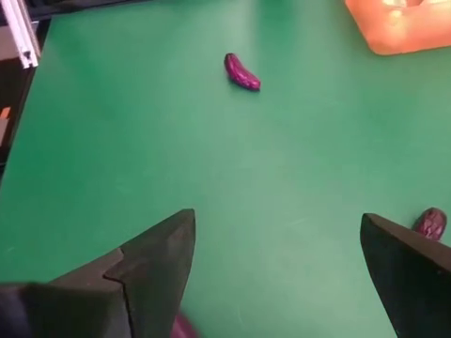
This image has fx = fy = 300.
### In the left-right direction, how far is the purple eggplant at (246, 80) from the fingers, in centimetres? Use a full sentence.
The lateral shift required before the jaws line up with the purple eggplant at (246, 80) is 1.9 centimeters to the left.

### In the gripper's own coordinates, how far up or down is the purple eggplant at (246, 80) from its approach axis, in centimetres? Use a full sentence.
In the gripper's frame, the purple eggplant at (246, 80) sits relative to its pointing line, up or down, at 3.1 centimeters up.

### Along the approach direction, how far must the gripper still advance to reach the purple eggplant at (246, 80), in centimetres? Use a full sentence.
The axial distance from the jaws to the purple eggplant at (246, 80) is 27.0 centimeters.

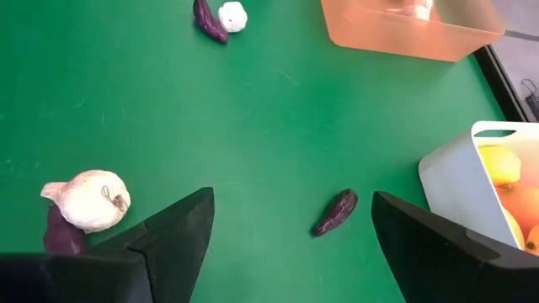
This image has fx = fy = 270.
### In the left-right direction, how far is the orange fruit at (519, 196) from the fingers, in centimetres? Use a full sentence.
The lateral shift required before the jaws line up with the orange fruit at (519, 196) is 25.6 centimeters to the right.

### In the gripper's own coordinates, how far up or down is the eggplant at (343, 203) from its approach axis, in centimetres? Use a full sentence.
In the gripper's frame, the eggplant at (343, 203) sits relative to its pointing line, up or down, at 8.3 centimeters down.

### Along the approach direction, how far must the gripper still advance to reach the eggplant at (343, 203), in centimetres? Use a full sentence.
The axial distance from the jaws to the eggplant at (343, 203) is 13.4 centimeters.

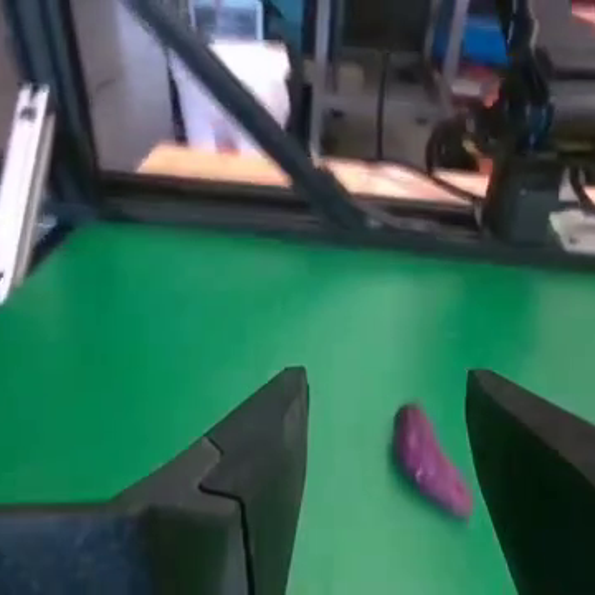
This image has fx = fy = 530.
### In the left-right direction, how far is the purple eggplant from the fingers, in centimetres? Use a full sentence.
The lateral shift required before the jaws line up with the purple eggplant is 3.0 centimeters to the right.

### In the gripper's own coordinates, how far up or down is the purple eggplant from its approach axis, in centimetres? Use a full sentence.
In the gripper's frame, the purple eggplant sits relative to its pointing line, up or down, at 10.5 centimeters down.

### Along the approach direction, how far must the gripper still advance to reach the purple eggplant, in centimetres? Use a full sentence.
The axial distance from the jaws to the purple eggplant is 11.4 centimeters.

